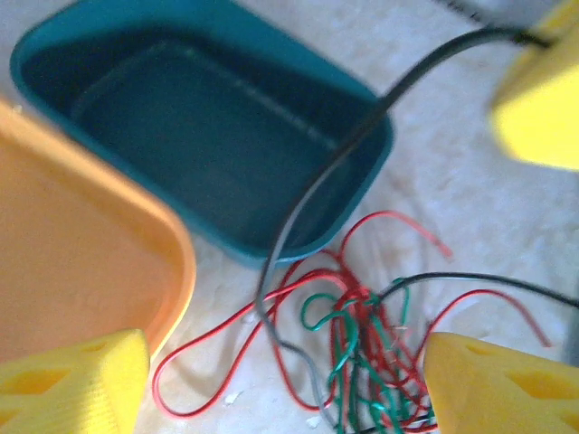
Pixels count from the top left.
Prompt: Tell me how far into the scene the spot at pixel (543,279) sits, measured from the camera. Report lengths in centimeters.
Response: 29.5 centimeters

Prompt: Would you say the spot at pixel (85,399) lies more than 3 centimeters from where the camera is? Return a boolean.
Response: true

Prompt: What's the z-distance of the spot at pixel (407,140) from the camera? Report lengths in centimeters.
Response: 33.2 centimeters

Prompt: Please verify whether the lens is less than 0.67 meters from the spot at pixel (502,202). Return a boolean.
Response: true

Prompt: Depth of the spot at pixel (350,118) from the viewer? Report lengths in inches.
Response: 11.3 inches

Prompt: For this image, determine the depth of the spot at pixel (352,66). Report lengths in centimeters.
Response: 36.1 centimeters

